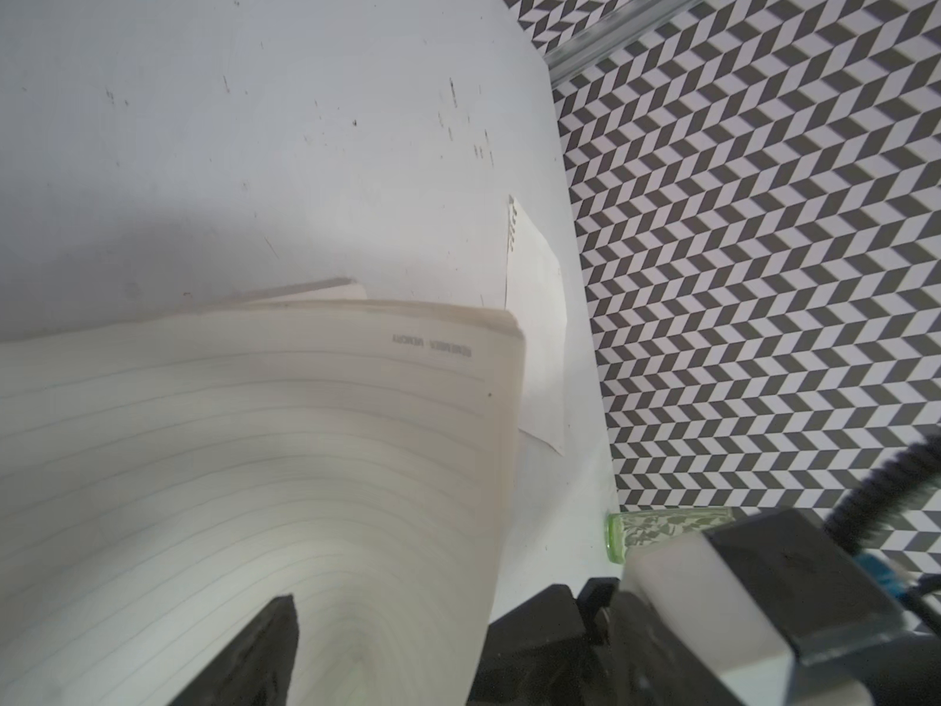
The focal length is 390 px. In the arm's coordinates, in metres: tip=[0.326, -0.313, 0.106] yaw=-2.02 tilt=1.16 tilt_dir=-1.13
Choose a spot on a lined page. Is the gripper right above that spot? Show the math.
Lined page: pixel (92, 489)
Where the gripper would land: (242, 569)
Offset right in the image ≈ -0.049 m
Offset up in the image ≈ 0.023 m
Image right, in the arm's axes = (cos(yaw), sin(yaw)) = (cos(-2.02), sin(-2.02)) = (-0.434, -0.901)
Image up, in the arm's axes = (-sin(yaw), cos(yaw)) = (0.901, -0.434)
Move = offset right × image right + offset up × image up = -0.049 × (-0.434, -0.901) + 0.023 × (0.901, -0.434) = (0.042, 0.034) m
Goal = tip + move = (0.326, -0.313) + (0.042, 0.034) = (0.368, -0.279) m
Length of the move = √(0.042² + 0.034²) = 0.054 m
Lined up (within 0.02 m)? 0.054 ≥ 0.02, so no
